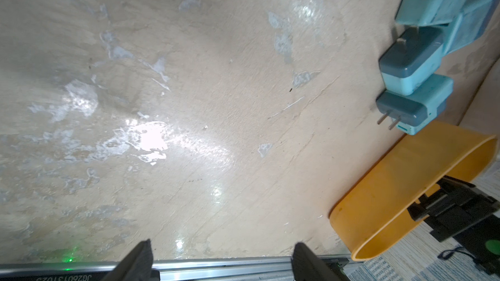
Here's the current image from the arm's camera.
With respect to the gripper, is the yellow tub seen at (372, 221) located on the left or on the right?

right

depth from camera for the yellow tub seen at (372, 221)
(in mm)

289 mm

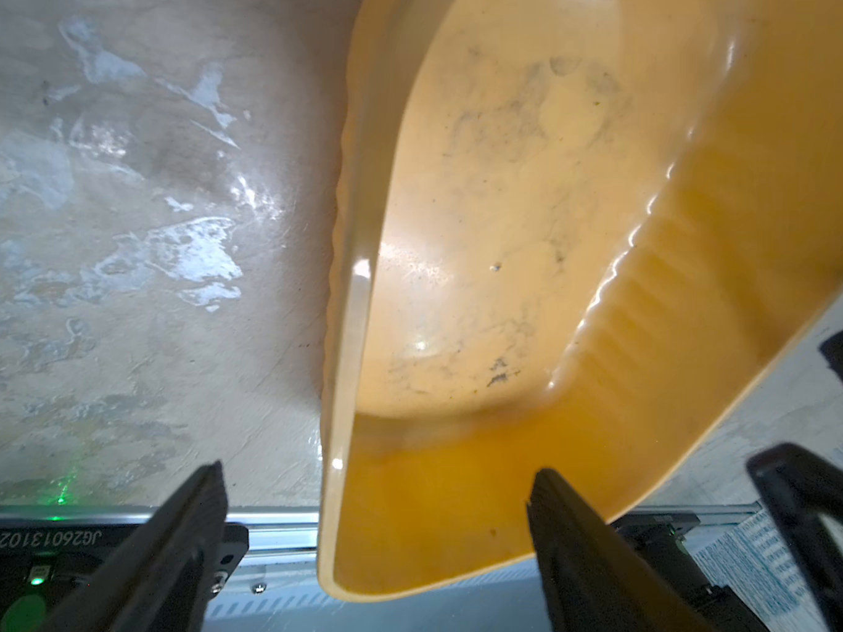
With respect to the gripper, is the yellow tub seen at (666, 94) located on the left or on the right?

right

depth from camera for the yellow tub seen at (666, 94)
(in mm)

148 mm

